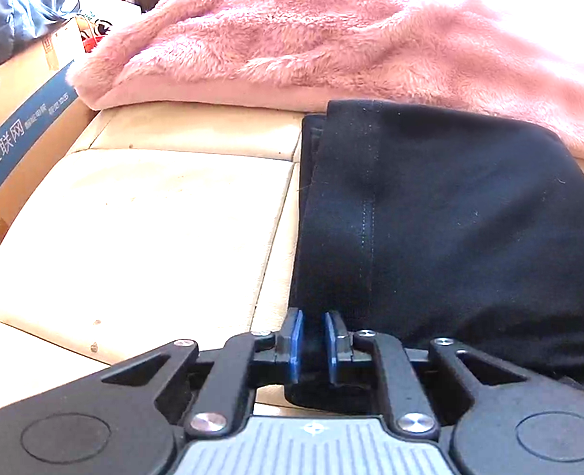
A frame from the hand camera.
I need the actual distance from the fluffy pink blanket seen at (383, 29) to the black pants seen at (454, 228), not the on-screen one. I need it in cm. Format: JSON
{"estimate_cm": 22.9}
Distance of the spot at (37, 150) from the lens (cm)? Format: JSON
{"estimate_cm": 82.5}
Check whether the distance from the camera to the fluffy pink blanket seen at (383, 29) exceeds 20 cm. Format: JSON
{"estimate": true}
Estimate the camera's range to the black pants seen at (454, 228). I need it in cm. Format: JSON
{"estimate_cm": 17.3}
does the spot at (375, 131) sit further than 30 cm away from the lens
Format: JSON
{"estimate": false}
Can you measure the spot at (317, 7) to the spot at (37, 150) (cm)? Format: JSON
{"estimate_cm": 93.7}
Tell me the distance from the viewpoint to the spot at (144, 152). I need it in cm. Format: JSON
{"estimate_cm": 26.8}
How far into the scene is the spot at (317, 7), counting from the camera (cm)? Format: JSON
{"estimate_cm": 31.3}
